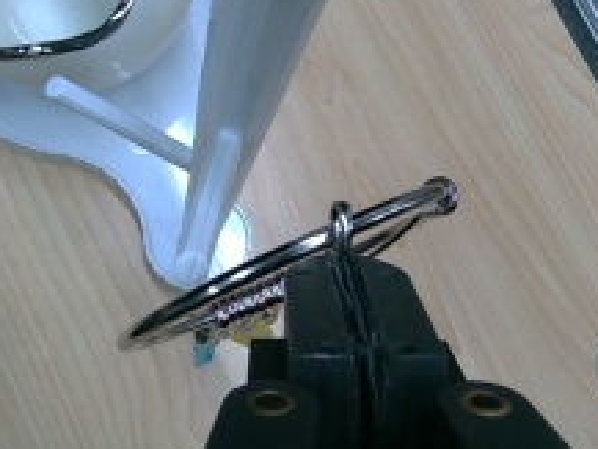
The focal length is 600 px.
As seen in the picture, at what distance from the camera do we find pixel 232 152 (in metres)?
0.156

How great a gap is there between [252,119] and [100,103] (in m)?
0.063

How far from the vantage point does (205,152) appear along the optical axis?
0.542 feet

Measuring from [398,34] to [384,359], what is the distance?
34.7 cm

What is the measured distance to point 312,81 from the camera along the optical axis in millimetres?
374

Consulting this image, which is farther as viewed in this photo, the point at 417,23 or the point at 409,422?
the point at 417,23

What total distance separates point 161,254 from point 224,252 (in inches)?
1.34

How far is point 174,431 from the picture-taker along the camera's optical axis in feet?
1.015

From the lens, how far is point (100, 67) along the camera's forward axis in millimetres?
280

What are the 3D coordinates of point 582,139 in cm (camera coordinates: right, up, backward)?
(19.0, 5.7, -40.9)

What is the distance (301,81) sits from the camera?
37.3 cm

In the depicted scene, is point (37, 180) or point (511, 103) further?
point (511, 103)

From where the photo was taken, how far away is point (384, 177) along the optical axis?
370mm

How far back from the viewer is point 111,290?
31.9 centimetres

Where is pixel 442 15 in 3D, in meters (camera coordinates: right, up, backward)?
(0.094, 0.137, -0.405)

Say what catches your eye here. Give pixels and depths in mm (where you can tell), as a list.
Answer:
- post (257, 72): 119 mm
- silver ring (285, 260)

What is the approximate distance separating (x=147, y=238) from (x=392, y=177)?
152 millimetres

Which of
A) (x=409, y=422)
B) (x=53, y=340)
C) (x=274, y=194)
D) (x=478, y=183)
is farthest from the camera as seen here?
(x=478, y=183)
